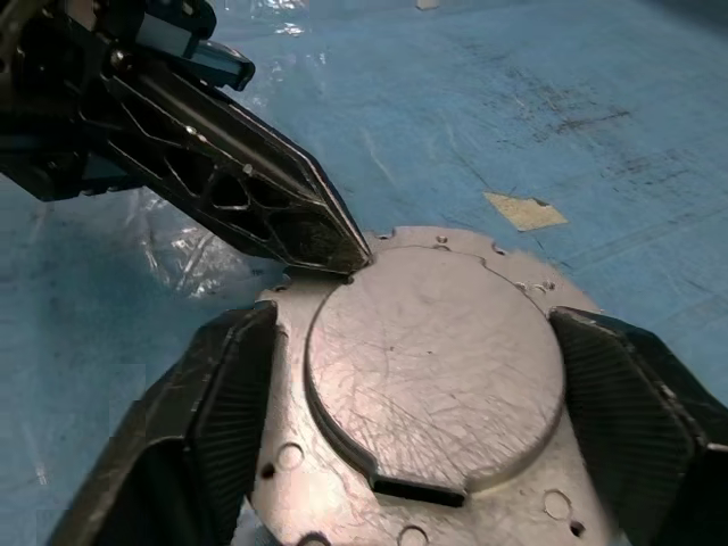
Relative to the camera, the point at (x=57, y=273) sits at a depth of 0.162 meters.
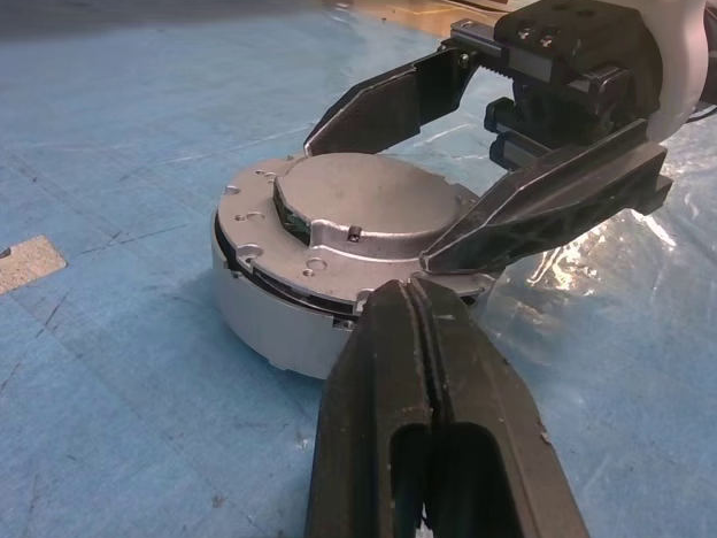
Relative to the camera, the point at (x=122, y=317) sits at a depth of 0.148 meters.
